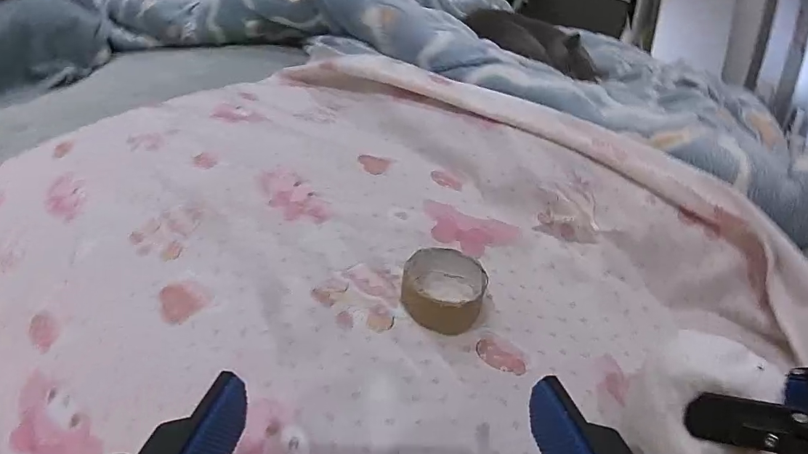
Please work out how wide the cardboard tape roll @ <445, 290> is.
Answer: I'd say 4.4 centimetres.
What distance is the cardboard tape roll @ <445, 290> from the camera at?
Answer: Approximately 22.4 centimetres.
